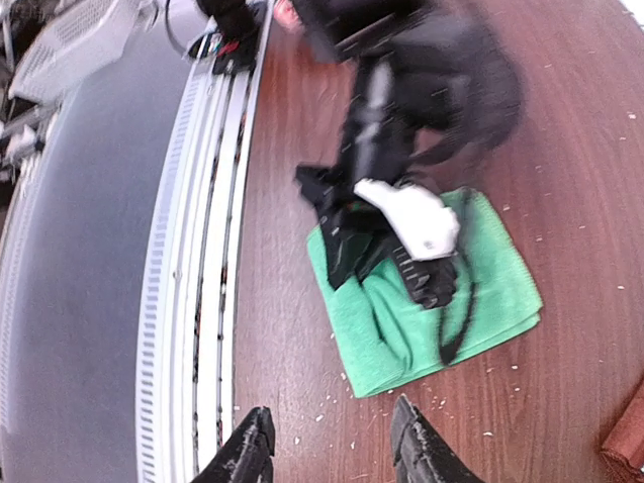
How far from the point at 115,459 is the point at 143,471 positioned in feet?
0.149

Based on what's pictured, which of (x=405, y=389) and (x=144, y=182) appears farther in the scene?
(x=144, y=182)

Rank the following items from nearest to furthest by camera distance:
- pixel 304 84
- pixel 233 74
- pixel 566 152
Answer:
pixel 566 152 → pixel 304 84 → pixel 233 74

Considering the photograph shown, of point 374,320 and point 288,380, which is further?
point 288,380

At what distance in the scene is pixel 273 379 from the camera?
313mm

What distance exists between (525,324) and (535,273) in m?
0.056

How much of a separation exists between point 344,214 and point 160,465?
33.9cm

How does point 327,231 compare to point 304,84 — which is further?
point 304,84

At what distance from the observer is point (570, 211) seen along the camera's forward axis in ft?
0.989

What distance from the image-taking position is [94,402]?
33.6 centimetres

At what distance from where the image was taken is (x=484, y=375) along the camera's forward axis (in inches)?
10.78

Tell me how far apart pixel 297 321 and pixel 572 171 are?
34.8cm

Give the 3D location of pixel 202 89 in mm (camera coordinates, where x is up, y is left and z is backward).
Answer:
(230, 181, -464)

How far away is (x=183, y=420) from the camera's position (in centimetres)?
31.2

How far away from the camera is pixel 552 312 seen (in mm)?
276

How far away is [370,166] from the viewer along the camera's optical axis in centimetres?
23.4

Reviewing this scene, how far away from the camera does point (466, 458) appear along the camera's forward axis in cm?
25.2

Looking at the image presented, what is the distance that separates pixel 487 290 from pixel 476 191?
10.9 cm

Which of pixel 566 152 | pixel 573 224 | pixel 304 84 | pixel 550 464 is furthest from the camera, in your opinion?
pixel 304 84

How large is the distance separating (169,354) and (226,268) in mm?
118

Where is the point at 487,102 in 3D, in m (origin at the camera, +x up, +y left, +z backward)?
(0.073, -0.087, -0.155)

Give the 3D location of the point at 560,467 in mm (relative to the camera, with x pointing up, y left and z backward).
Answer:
(-219, -229, -224)

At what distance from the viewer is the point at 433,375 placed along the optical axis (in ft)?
0.933
